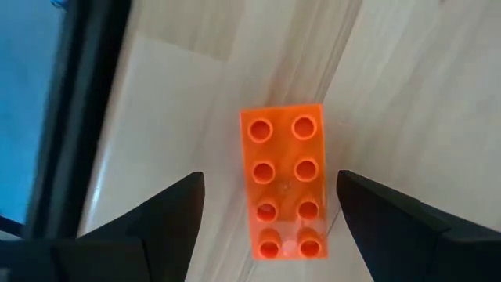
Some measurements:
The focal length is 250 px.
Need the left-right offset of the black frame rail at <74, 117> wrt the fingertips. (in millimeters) For the black frame rail at <74, 117>: 96 mm to the left.
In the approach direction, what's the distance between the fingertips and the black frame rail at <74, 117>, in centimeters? Approximately 2.2 cm.
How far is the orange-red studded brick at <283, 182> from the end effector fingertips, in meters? 0.013 m.
